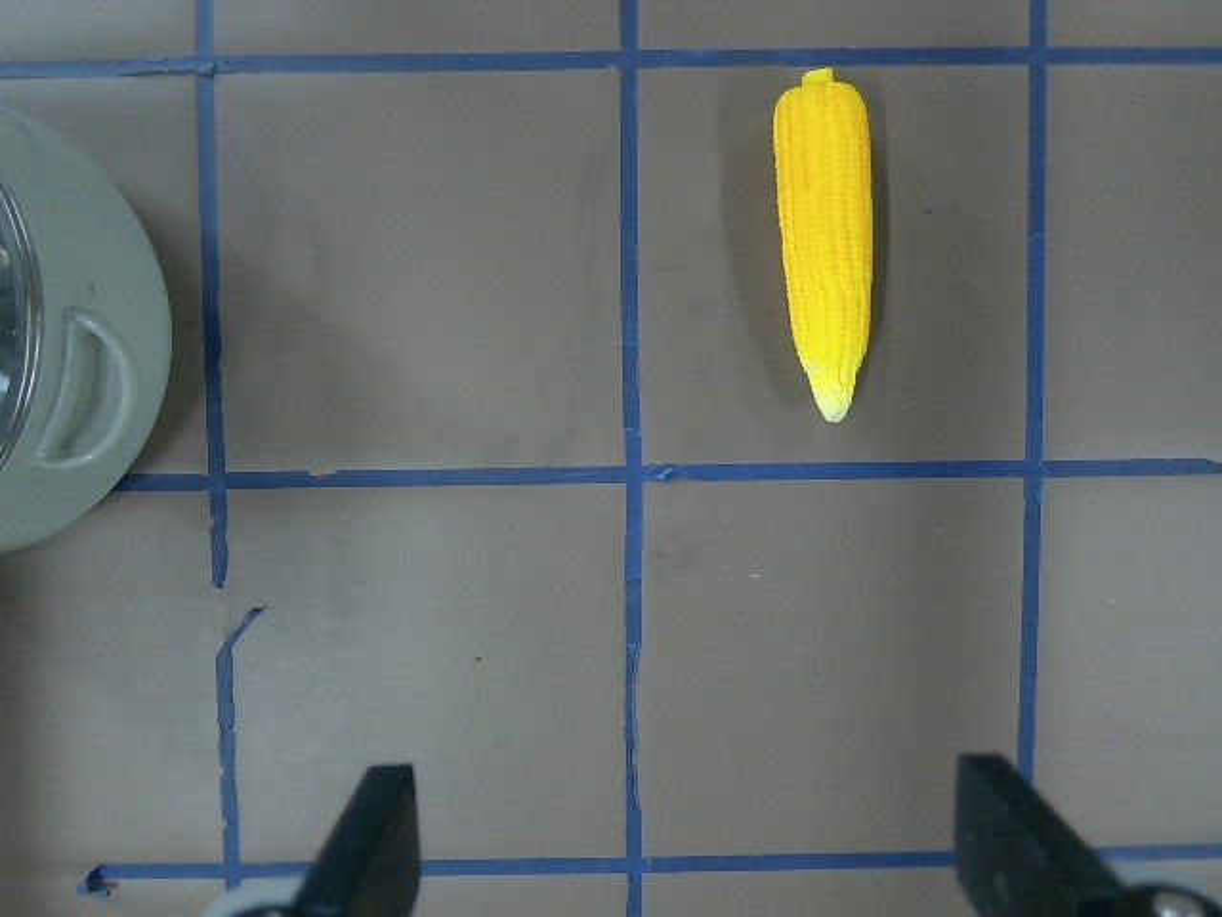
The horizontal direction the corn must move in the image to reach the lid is left.
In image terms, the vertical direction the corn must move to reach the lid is down.
